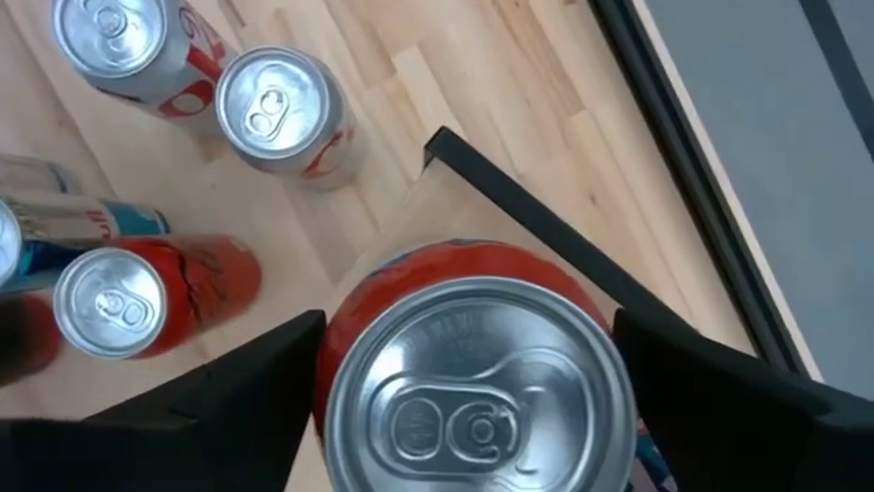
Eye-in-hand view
[request] Which way should I slide the crop box to centre the red can at [32, 339], left or right?
[reply] left
[request] Which of the blue-tabbed can at [56, 224] or the silver can at [481, 401] would a ball rolled straight from the camera at constant speed take longer to hit, if aimed at each in turn?
[reply] the blue-tabbed can
[request] Hooking the blue-tabbed can at [56, 224] and towing it rightward across the picture would take it which way, toward the centre or away from the centre?
[reply] toward the centre
[request] Which side of the red can at [32, 339], left or right from the camera's view, is farther from the silver can at [481, 401] for a hand to reach in?
[reply] left
[request] Facing the camera, which way do I nudge the silver can at [481, 401] so it gets nearer the blue-tabbed can at [56, 224], my right or left?
[reply] right
